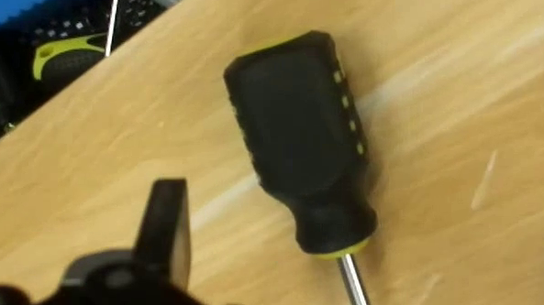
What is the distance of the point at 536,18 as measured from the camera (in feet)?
0.651

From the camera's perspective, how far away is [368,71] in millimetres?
211

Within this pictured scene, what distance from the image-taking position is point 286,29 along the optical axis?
21.4 cm

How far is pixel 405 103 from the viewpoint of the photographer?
21.0 cm

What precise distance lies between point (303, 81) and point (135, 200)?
8.1 centimetres

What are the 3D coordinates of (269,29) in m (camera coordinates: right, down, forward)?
(-0.001, -0.039, 0.215)

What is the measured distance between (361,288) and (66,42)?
0.619 ft

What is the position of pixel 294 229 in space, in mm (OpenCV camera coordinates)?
(8, 26, 226)

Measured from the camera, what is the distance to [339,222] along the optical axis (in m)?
0.198

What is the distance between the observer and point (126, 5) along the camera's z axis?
307mm

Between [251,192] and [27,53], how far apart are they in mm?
164

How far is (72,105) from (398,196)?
115 mm

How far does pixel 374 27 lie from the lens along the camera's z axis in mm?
208

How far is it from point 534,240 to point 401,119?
57 mm

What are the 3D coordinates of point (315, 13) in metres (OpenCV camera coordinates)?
(0.013, -0.043, 0.211)

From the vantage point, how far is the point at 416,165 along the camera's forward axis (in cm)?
21.3

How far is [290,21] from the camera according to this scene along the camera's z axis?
0.213 metres

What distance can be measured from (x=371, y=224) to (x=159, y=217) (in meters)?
0.090
